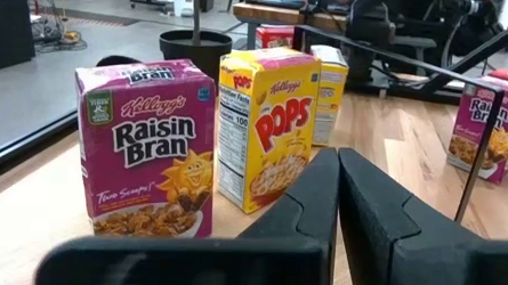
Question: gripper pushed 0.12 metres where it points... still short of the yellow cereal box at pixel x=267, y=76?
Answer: Yes

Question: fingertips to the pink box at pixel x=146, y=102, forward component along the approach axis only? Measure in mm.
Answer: 105 millimetres

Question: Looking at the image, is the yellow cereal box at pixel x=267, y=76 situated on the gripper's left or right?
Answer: Left

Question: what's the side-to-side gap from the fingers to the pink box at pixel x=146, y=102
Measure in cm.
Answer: Left by 10.4 centimetres

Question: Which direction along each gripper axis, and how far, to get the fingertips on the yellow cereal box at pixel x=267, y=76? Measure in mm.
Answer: Left by 40 millimetres, then down by 21 millimetres, then forward by 168 millimetres

